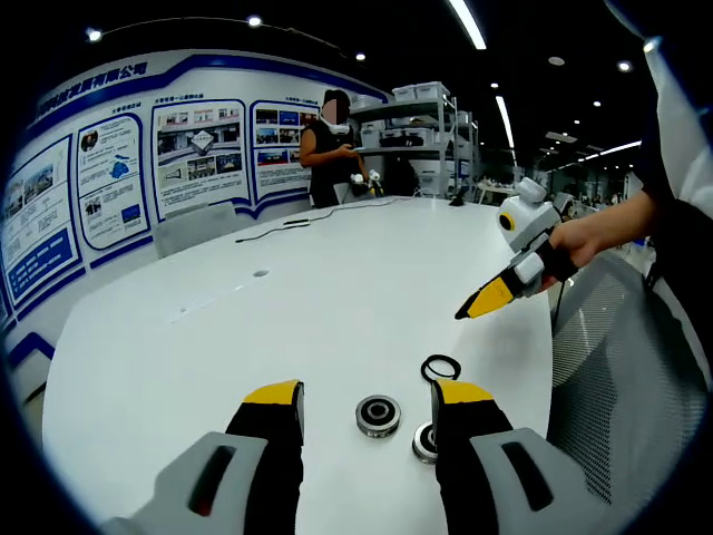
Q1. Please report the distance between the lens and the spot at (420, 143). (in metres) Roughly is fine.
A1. Approximately 2.2m.

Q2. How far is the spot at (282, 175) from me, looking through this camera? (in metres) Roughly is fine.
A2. Approximately 2.3m.

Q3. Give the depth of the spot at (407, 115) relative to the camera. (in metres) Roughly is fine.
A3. Approximately 2.4m.

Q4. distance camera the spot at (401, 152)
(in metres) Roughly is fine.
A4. Approximately 2.4m.

